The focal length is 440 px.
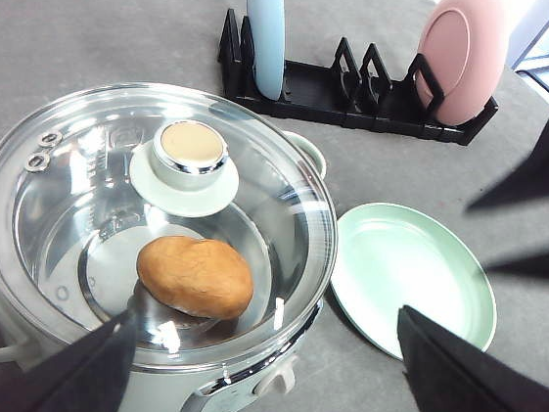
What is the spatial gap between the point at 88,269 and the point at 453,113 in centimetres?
54.7

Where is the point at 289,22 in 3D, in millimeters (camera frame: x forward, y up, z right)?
(817, 335, 27)

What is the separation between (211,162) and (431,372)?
0.198 meters

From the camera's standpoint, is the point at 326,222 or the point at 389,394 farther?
the point at 389,394

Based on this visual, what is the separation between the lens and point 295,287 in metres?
0.319

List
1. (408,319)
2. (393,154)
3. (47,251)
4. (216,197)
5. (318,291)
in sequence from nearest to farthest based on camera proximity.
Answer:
(408,319) < (216,197) < (318,291) < (47,251) < (393,154)

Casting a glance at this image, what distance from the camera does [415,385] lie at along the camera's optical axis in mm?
113

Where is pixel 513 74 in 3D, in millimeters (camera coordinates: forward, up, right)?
(961, 280, 510)

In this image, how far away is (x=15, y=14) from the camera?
610mm

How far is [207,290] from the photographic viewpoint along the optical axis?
0.328 metres

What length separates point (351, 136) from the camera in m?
0.662

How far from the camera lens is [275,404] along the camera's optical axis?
0.389 meters

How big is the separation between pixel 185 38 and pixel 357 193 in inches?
14.12

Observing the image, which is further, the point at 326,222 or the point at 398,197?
the point at 398,197

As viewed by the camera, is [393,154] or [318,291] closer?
[318,291]

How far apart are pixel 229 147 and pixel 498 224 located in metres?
0.433

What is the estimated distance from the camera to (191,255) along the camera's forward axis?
1.093 ft

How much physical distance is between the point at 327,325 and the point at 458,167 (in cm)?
37.6

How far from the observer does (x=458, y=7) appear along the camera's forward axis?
62.5cm

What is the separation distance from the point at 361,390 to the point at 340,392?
0.023m

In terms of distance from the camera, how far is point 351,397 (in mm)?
413

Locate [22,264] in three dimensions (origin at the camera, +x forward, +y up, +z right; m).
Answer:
(0.270, -0.036, -0.153)

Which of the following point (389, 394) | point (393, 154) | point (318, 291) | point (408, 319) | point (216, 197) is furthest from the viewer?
point (393, 154)
